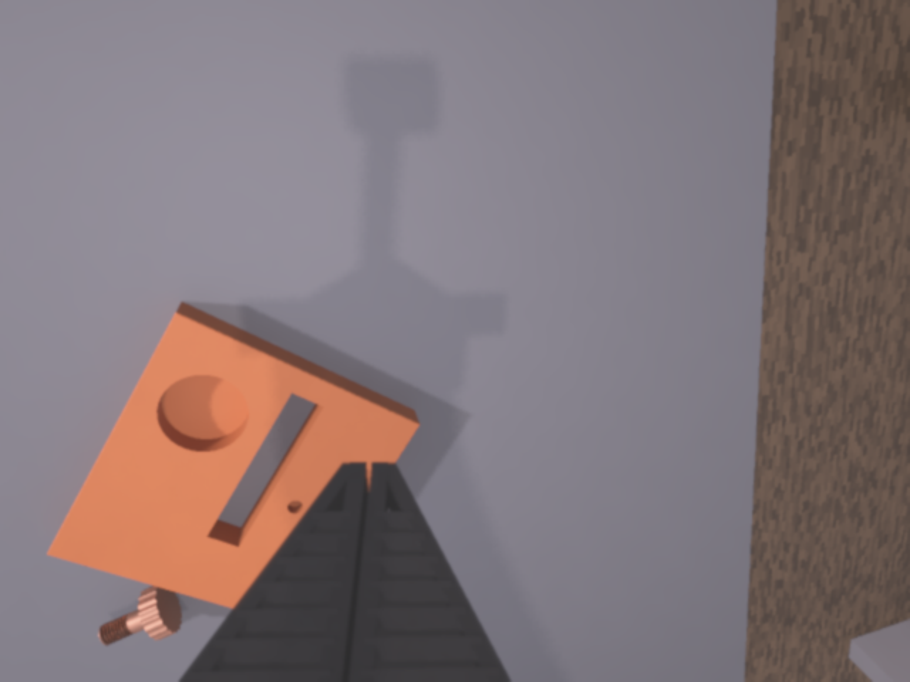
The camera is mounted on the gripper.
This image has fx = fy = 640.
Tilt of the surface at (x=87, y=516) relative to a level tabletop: 0°
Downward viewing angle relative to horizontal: 65°
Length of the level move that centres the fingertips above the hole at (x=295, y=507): 14 cm
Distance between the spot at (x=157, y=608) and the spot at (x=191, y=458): 9 cm
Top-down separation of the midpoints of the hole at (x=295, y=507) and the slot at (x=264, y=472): 3 cm
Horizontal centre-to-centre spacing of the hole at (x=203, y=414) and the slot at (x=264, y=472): 5 cm
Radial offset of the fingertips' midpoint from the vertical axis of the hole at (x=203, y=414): 10 cm
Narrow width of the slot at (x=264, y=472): 2 cm
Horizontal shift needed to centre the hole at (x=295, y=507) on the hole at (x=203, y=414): 7 cm
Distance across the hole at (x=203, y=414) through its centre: 4 cm
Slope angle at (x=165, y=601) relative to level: 90°
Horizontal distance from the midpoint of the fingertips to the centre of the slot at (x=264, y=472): 13 cm
